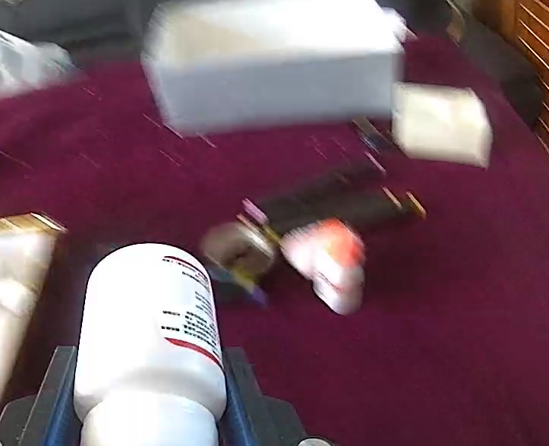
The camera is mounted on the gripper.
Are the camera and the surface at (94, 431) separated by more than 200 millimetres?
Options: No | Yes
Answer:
No
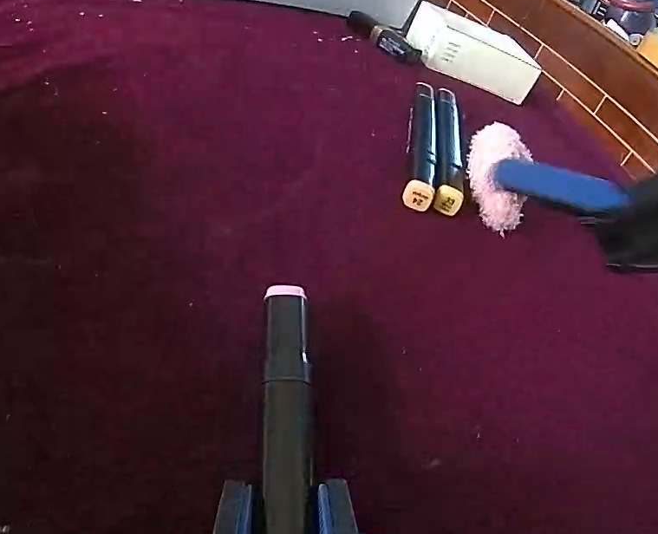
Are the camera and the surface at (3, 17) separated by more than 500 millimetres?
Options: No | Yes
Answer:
No
